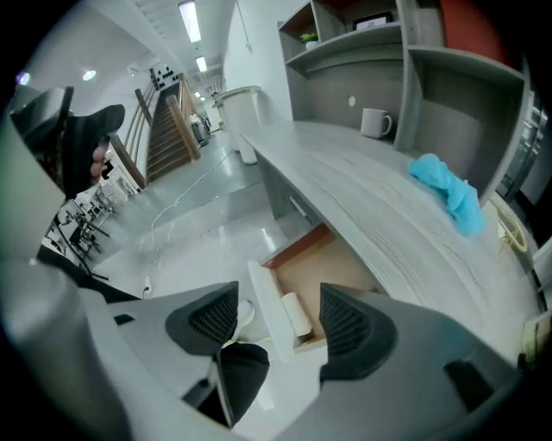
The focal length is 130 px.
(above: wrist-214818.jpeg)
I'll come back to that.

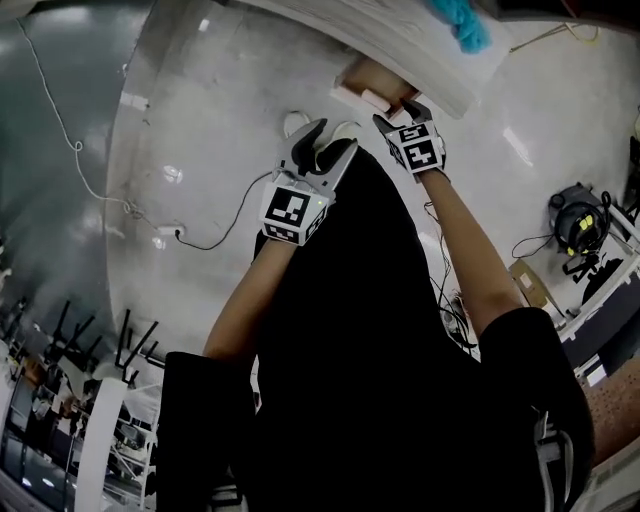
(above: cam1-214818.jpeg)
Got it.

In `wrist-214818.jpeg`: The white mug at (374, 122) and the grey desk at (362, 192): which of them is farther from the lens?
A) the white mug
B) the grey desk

A)

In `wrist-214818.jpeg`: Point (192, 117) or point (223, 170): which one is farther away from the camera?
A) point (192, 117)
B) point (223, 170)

A)

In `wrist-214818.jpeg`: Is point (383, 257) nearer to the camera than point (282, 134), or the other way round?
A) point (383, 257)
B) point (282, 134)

A)

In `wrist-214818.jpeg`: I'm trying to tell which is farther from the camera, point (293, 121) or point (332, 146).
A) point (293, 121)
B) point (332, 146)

A)

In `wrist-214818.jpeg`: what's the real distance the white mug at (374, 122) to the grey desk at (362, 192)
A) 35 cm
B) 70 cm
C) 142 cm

A)

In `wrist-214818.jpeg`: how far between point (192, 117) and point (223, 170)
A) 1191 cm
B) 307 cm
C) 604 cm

B)

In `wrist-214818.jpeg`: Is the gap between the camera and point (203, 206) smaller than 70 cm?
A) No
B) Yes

A)

